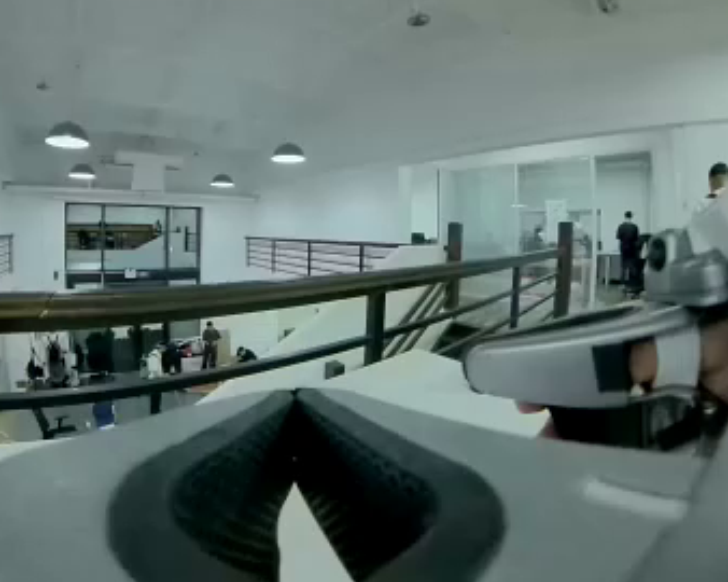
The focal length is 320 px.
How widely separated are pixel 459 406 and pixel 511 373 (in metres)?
0.697

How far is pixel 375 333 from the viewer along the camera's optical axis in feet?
3.920

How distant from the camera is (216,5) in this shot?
2.296 m

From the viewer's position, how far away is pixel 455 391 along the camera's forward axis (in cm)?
85.8

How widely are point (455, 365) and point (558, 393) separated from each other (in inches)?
36.75

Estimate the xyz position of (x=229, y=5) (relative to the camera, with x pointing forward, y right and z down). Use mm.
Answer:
(2346, -1259, -2899)

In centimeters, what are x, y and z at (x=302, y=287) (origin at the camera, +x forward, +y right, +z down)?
(91.7, -17.3, -0.7)

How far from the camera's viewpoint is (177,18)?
2301 millimetres

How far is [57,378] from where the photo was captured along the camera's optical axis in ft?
16.511

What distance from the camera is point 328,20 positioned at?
2840mm

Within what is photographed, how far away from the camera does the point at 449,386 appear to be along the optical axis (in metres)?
0.879

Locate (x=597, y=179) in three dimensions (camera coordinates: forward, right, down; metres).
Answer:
(5.039, 4.118, -1.741)

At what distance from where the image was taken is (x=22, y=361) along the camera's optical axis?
14.846ft

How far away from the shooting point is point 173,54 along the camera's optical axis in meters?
2.848

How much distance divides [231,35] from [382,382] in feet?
13.045
